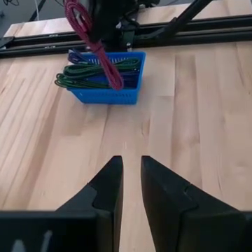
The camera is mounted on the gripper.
In the gripper's forward direction, the gap from the tips to the blue basket at (110, 92) measures 14 inches.
To line up with the blue basket at (110, 92), the gripper must shift left.
